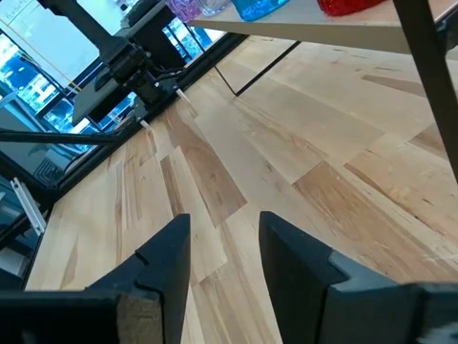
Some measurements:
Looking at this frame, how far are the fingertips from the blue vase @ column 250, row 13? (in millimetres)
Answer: around 167mm
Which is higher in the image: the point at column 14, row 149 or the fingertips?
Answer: the point at column 14, row 149
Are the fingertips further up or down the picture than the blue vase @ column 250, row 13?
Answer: down
